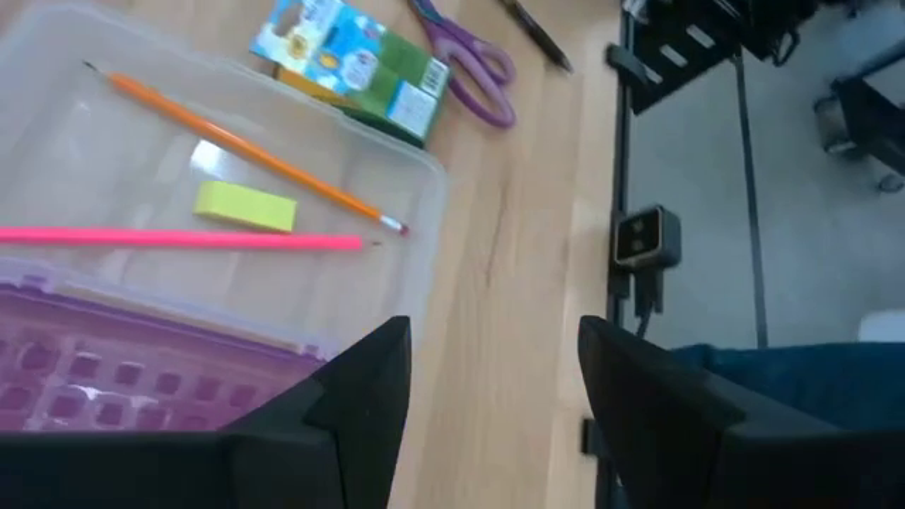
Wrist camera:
If you numbered the yellow eraser and the pink pencil at x=71, y=238 from right to left, which would get number 1: the pink pencil at x=71, y=238 or the yellow eraser? Answer: The yellow eraser
Seen from the camera, is the motion right or left when the hand shifts sideways from where the pink pencil at x=71, y=238 is to where the yellow eraser is? Answer: Right
If the image is covered over from the top downward, is the yellow eraser hidden before the orange pencil at x=123, y=84? Answer: No
